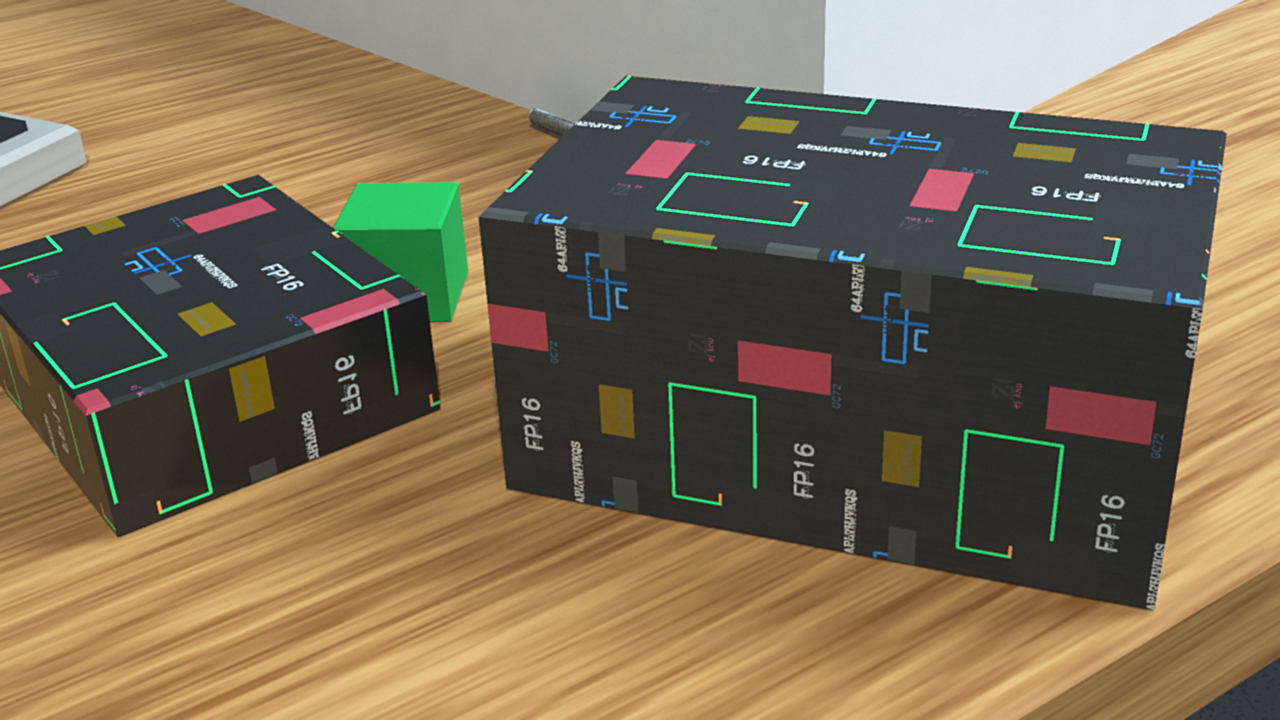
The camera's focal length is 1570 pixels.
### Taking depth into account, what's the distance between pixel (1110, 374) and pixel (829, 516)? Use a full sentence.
From pixel (1110, 374) to pixel (829, 516) it is 2.3 in.

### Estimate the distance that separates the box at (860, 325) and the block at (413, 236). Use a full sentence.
Between the box at (860, 325) and the block at (413, 236), the distance is 5.2 in.

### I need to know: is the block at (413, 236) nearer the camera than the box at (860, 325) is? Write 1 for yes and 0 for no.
0

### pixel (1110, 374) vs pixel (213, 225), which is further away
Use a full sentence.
Between pixel (1110, 374) and pixel (213, 225), the one lying at greater depth is pixel (213, 225).

